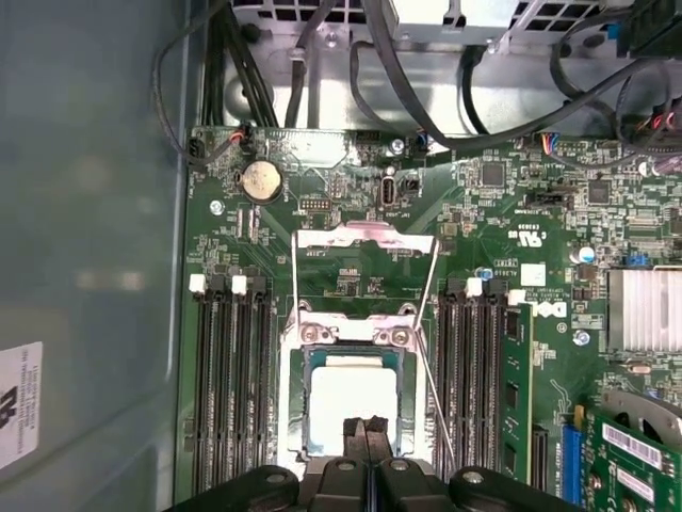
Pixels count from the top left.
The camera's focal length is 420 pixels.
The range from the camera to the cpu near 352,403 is 210 millimetres.
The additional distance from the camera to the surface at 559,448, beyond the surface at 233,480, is 120 millimetres.
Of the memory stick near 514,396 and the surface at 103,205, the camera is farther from the memory stick near 514,396.
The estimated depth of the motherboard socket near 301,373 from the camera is 219 millimetres.
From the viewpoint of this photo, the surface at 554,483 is 219 millimetres away.
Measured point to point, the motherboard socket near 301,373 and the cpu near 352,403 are 30 millimetres apart.
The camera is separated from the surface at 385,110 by 240 millimetres.
